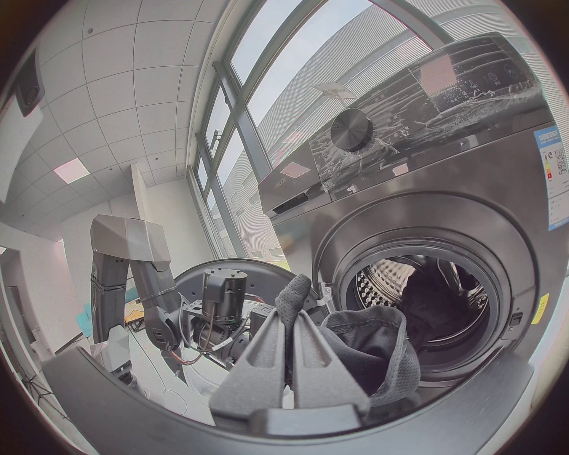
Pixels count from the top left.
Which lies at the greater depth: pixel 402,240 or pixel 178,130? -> pixel 178,130
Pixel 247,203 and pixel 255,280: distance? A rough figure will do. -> 1820 mm
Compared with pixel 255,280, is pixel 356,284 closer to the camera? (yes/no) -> no
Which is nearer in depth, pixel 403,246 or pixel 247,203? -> pixel 403,246
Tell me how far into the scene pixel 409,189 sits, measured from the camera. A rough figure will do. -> 155 mm
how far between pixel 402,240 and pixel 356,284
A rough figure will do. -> 209 mm
